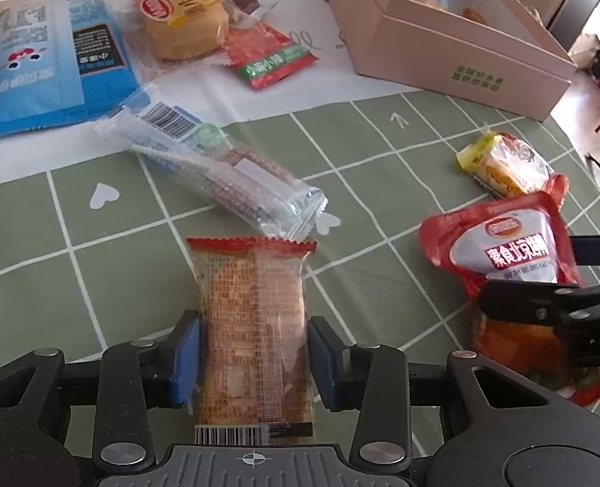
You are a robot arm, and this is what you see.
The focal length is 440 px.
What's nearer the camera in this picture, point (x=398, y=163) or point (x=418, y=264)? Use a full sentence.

Checking point (x=398, y=163) against point (x=418, y=264), the one with less depth is point (x=418, y=264).

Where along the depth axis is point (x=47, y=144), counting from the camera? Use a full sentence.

Point (x=47, y=144) sits 8 inches from the camera.

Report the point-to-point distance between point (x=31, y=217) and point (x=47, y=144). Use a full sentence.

Point (x=47, y=144) lies at a distance from point (x=31, y=217) of about 2 inches.

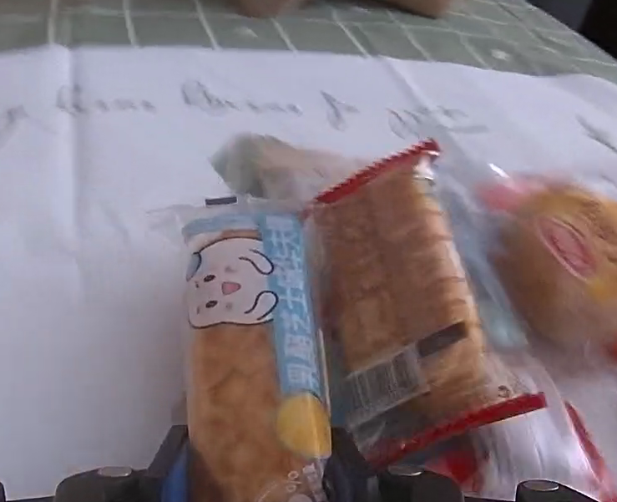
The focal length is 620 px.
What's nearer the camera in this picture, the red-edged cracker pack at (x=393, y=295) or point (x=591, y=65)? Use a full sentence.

Checking the red-edged cracker pack at (x=393, y=295) against point (x=591, y=65), the one with less depth is the red-edged cracker pack at (x=393, y=295).

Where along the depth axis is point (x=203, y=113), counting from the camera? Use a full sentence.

Point (x=203, y=113) sits 11 inches from the camera.

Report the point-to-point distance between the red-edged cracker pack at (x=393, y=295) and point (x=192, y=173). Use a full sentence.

Point (x=192, y=173) lies at a distance from the red-edged cracker pack at (x=393, y=295) of about 5 inches.

